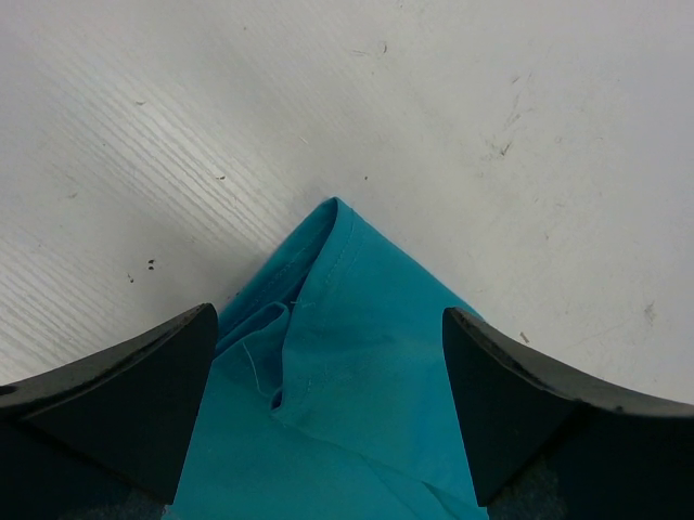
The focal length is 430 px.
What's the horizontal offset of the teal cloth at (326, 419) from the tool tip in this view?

left by 0.004 meters

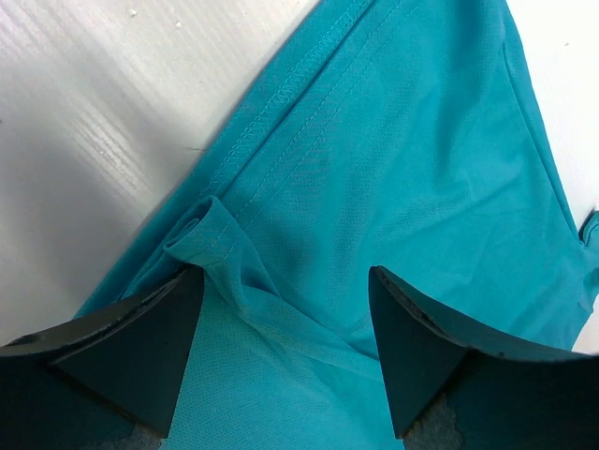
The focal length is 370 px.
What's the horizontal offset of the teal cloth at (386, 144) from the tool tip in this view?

right by 0.050 meters

